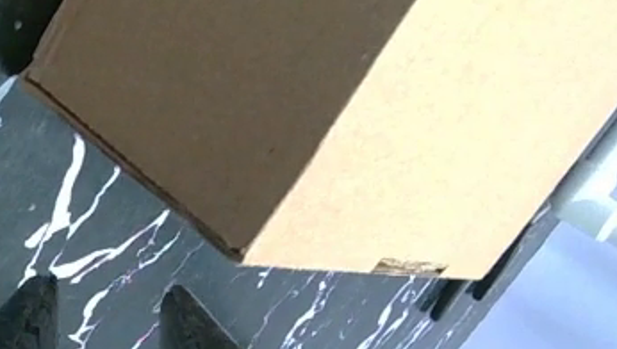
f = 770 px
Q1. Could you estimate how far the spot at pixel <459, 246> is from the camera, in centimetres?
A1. 22.0 cm or so.

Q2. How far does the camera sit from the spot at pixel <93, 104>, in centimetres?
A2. About 13.3 cm from the camera.

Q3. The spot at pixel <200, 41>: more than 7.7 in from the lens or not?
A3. Nope.

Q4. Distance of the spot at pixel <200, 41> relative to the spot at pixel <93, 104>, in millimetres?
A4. It comes to 24 mm.

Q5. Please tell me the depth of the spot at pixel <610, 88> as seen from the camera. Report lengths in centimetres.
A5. 24.6 cm or so.

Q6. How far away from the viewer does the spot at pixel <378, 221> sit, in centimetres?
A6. Estimated at 15.4 cm.

